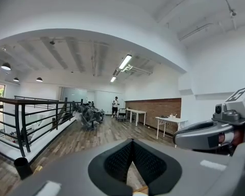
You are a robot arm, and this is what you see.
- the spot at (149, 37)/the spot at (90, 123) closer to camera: spot at (149, 37)
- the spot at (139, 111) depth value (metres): 4.2
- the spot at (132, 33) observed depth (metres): 1.2
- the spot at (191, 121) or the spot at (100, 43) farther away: spot at (100, 43)
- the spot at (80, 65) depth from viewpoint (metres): 4.8
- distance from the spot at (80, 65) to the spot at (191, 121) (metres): 6.4
